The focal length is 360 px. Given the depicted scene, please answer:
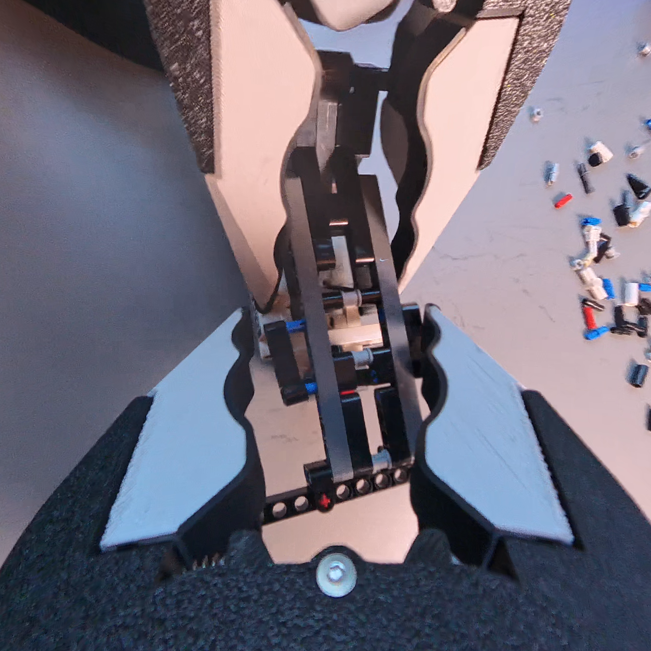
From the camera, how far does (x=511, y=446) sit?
0.241 ft

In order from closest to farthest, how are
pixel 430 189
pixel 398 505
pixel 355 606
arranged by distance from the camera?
pixel 355 606
pixel 430 189
pixel 398 505

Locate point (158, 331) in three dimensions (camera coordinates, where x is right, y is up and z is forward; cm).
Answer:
(-8.6, -0.4, 18.9)

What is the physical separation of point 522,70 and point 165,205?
174 mm

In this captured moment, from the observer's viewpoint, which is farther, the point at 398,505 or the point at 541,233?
the point at 541,233

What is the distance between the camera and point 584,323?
0.815 ft

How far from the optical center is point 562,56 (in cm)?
29.4

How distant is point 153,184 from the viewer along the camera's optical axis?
204 mm

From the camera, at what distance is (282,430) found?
0.629ft

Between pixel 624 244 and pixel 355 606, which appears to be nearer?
pixel 355 606

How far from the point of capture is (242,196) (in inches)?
4.40

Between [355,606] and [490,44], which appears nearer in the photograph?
[355,606]

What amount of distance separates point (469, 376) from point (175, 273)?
162 mm

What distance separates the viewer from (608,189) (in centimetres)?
27.8

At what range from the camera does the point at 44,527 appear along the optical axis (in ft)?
0.20

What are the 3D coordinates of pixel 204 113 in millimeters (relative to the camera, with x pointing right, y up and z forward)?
(-30, 53, 95)

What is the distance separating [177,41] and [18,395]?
169mm

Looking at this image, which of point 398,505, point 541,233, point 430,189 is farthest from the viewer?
point 541,233

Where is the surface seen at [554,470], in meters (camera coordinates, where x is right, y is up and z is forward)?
(0.046, -0.029, 0.068)

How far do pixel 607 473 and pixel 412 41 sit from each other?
123 millimetres

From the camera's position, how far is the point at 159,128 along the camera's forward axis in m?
0.21

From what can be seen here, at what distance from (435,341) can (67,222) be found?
191mm

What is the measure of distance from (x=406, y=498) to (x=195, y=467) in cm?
16.2
